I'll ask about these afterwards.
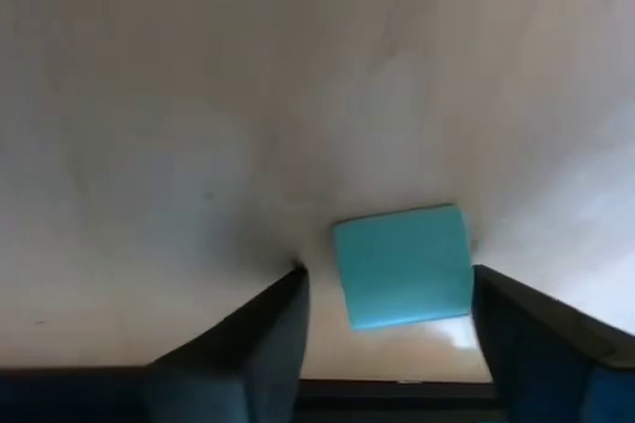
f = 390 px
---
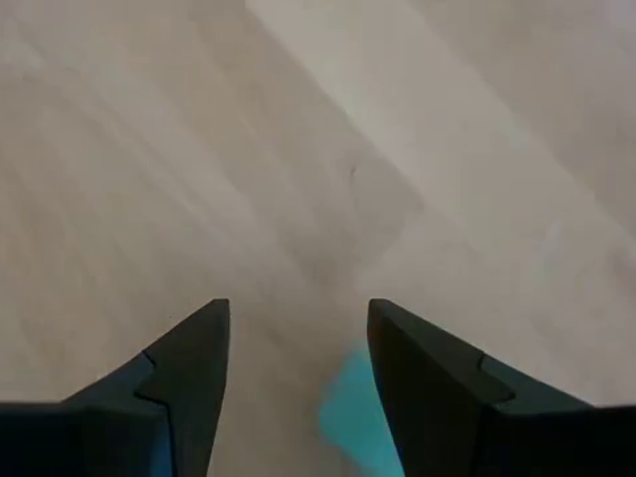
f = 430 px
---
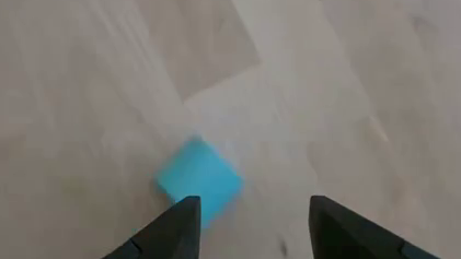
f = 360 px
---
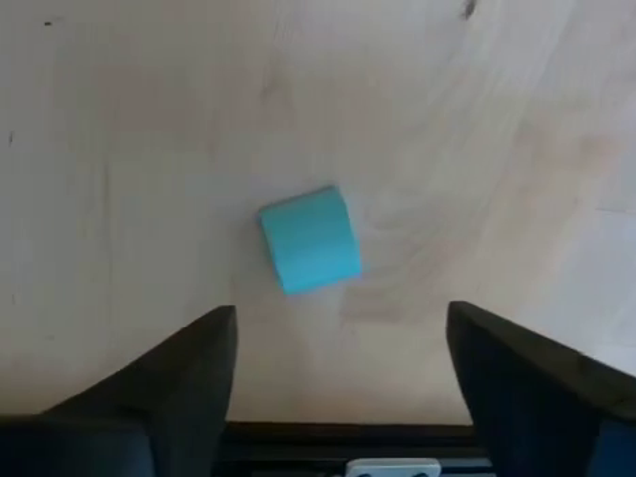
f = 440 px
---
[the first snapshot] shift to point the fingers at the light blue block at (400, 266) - 2 mm to the right, 14 mm up
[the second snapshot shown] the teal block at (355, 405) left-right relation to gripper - Right
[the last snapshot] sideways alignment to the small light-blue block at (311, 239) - 5 mm to the left
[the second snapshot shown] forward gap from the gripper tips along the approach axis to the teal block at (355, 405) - 21 mm
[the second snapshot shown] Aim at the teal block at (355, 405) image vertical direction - Down
